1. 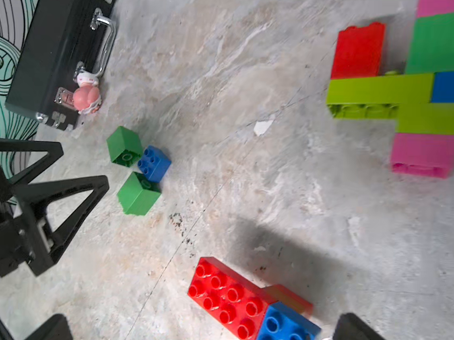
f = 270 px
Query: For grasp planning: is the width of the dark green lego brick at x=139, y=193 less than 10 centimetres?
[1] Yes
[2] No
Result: [1]
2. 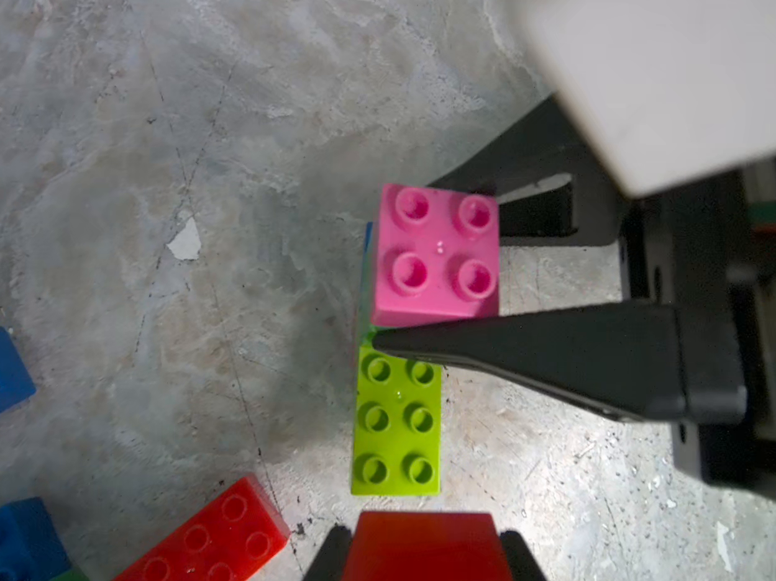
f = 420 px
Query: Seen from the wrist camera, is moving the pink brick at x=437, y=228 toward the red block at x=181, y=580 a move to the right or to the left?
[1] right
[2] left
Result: [2]
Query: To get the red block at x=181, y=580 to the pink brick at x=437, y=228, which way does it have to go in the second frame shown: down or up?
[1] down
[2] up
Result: [2]
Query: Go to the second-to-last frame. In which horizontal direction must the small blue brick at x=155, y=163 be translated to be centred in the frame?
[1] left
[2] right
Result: [2]
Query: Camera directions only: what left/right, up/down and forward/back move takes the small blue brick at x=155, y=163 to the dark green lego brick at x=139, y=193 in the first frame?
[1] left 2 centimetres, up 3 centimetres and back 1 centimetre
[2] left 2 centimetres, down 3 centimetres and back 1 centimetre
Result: [2]
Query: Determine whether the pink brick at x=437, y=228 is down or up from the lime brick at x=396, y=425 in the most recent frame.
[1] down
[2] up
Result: [2]
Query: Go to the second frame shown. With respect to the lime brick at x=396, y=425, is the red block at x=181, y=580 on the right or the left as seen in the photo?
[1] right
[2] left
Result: [2]
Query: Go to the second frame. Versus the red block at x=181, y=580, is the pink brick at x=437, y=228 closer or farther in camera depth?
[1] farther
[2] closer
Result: [2]
